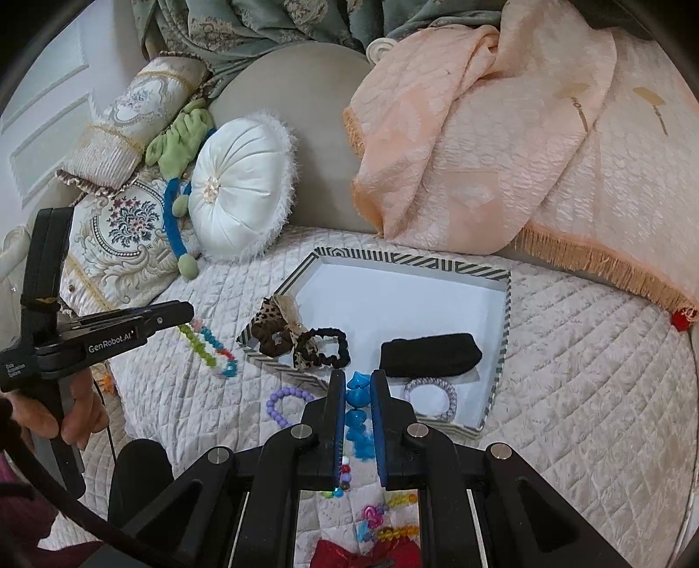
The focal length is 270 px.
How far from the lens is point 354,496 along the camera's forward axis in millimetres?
212

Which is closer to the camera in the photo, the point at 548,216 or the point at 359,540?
the point at 359,540

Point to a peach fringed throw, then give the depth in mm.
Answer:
[502,166], 300 mm

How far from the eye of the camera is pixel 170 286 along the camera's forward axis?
2.110 feet

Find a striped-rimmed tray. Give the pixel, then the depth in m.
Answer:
[504, 323], 0.285 m

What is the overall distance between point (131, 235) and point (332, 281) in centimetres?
63.9

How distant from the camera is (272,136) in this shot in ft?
1.589

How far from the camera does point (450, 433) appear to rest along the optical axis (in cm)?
23.3

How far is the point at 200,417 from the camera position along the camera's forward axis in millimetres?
312

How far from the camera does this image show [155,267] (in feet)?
1.988

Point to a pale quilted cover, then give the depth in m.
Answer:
(568, 372), 0.235 m

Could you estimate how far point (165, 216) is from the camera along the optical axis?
2.032 ft

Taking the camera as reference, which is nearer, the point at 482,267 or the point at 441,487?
the point at 441,487

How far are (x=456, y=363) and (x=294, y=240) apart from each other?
48.2 cm

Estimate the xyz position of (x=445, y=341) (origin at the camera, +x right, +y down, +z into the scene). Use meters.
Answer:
(0.101, 0.033, 0.278)

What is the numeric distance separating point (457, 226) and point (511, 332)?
0.195 m

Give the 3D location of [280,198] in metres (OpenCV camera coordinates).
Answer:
(-0.147, -0.233, 0.516)

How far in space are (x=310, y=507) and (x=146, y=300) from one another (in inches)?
27.43

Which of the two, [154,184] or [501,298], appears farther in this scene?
[154,184]

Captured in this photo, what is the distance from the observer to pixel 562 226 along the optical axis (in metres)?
0.282

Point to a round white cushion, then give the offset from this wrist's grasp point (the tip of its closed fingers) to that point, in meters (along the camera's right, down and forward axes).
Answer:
[238,192], offset (-0.246, -0.291, 0.379)

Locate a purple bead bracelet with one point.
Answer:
(279, 403)
